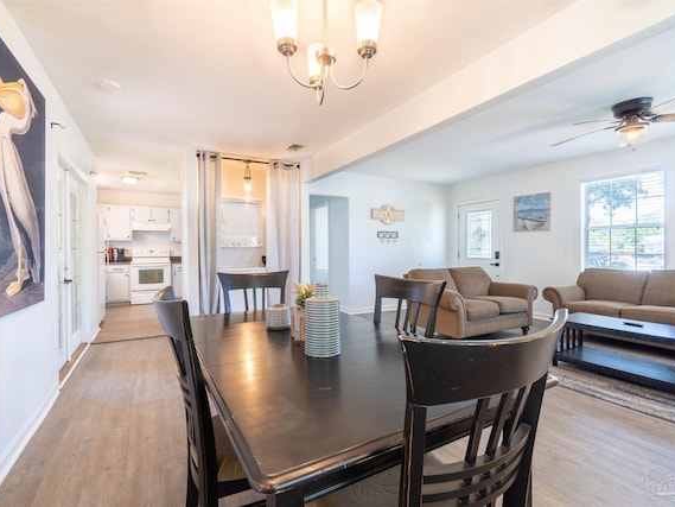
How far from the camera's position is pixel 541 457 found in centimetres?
187

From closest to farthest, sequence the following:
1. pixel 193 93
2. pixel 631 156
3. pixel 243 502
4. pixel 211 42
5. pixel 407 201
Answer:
pixel 243 502 < pixel 211 42 < pixel 193 93 < pixel 631 156 < pixel 407 201

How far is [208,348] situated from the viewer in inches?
55.7

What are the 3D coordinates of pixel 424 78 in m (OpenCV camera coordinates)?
(0.68, -1.39, 2.57)

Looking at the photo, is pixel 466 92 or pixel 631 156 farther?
pixel 631 156

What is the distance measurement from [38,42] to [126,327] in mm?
3915

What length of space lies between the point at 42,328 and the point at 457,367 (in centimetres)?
296

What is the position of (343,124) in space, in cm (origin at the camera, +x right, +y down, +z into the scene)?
(6, -141, 350)

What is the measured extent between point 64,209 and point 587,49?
4.42 m

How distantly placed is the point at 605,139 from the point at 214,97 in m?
4.79

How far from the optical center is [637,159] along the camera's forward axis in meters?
4.57

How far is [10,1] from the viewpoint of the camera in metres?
1.69

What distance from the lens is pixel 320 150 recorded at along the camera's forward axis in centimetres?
445

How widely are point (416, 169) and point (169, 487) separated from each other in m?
5.35

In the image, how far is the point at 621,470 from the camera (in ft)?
5.82

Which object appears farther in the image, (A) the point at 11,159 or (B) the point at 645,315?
(B) the point at 645,315

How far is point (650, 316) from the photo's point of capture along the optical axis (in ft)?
12.1

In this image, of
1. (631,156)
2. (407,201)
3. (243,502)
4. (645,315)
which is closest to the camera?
(243,502)

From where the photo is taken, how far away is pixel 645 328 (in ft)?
10.3

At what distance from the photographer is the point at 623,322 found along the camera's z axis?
337cm

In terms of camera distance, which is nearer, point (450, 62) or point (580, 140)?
point (450, 62)

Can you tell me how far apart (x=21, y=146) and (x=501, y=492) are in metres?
2.80

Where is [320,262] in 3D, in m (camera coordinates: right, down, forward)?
(-0.39, 0.21, 7.32)
